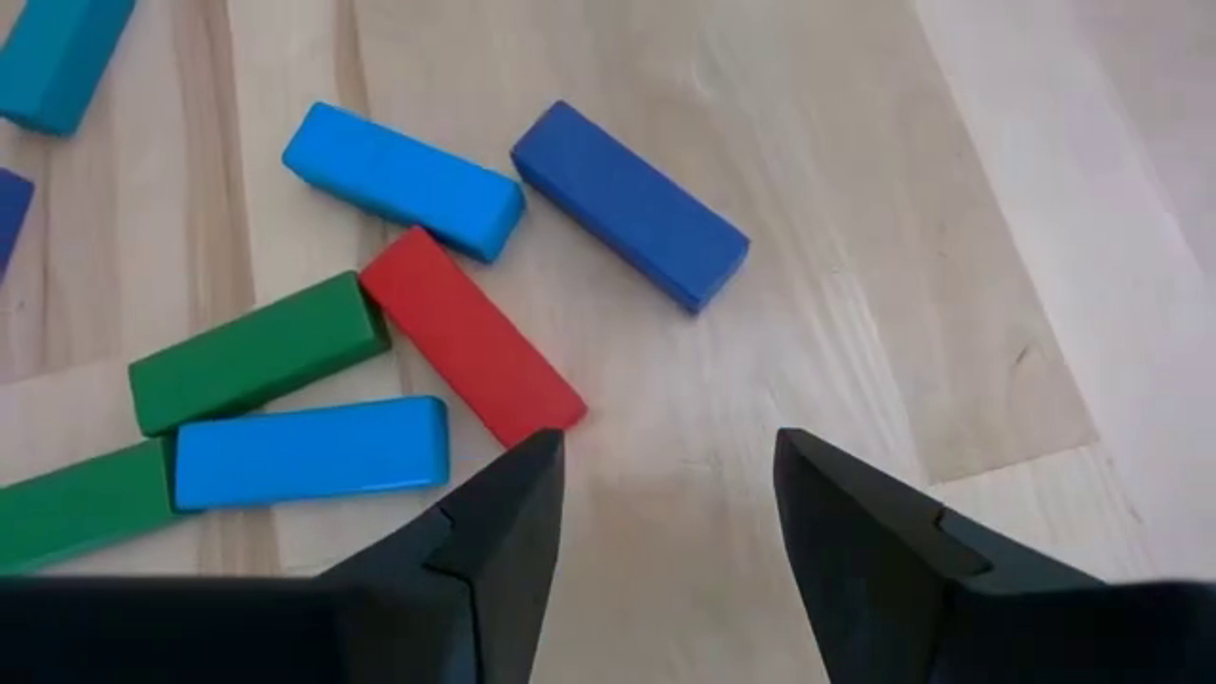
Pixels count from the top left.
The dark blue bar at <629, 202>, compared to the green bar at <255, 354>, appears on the right side in the image.
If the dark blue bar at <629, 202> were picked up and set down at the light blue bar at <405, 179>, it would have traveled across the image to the left.
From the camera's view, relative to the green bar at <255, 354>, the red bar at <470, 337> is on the right.
